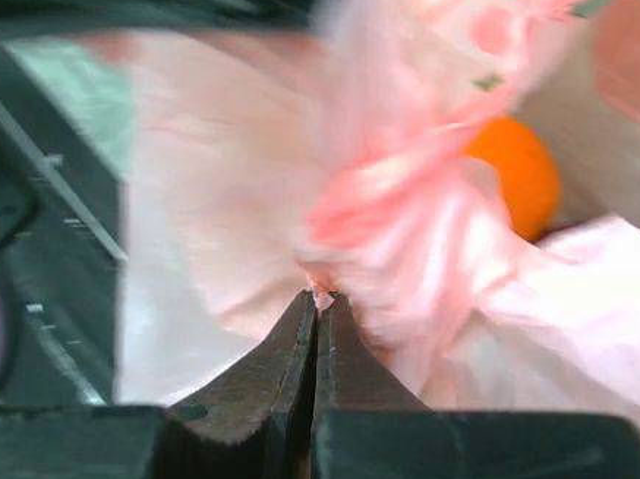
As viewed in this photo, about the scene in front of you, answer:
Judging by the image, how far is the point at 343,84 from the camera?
4.89 inches

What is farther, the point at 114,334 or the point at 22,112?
the point at 22,112

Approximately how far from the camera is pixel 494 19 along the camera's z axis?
0.211 m

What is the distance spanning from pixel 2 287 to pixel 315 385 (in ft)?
1.162

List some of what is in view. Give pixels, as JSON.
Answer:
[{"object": "pink bag", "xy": [374, 204]}, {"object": "orange", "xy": [514, 173]}]

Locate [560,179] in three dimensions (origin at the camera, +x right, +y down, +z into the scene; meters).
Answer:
(0.129, -0.032, 0.305)

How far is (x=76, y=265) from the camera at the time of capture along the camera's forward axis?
37.1cm

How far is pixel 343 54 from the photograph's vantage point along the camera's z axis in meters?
0.125

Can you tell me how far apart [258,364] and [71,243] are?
0.315 metres

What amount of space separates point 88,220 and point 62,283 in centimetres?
4.3

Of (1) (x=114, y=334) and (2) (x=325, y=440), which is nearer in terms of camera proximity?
(2) (x=325, y=440)

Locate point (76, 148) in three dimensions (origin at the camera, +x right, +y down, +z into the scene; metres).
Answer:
(-0.158, -0.059, 0.378)

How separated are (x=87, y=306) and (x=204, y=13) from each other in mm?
331

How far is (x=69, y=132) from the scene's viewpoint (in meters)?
0.380

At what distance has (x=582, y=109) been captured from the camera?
0.304 meters

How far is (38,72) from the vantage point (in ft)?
1.273

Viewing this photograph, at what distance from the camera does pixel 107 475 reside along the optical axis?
0.105 ft

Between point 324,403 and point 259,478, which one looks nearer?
point 259,478
